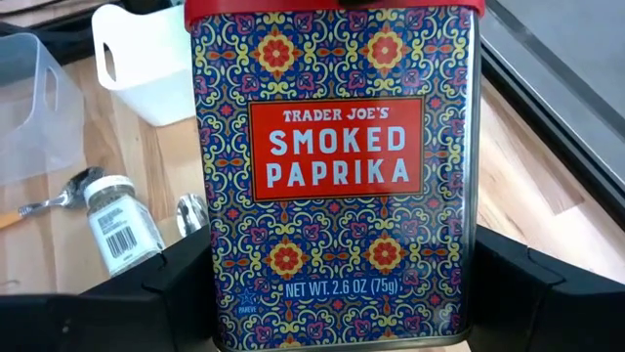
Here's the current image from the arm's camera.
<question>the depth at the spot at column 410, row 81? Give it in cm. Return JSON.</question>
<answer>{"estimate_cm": 6.3}</answer>
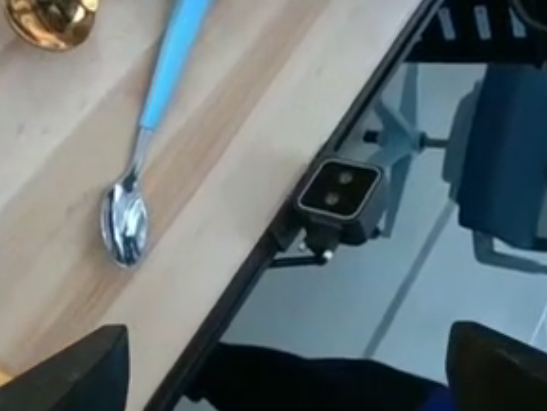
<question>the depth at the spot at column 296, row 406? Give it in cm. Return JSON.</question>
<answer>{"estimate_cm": 86.5}</answer>
